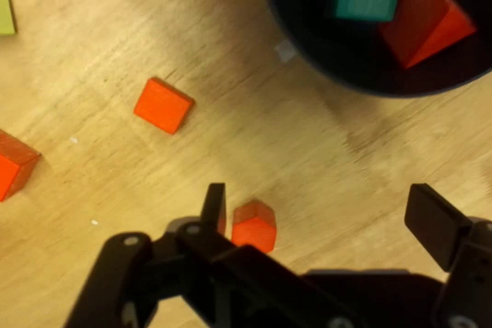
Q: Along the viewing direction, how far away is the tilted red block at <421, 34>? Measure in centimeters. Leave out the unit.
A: 20.5
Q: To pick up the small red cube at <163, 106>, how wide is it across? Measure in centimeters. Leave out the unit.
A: 3.5
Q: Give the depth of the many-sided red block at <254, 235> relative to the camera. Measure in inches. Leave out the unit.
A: 10.4
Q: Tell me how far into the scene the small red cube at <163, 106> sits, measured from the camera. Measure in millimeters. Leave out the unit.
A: 240
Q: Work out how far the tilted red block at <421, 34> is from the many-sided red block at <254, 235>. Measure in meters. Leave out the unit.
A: 0.178
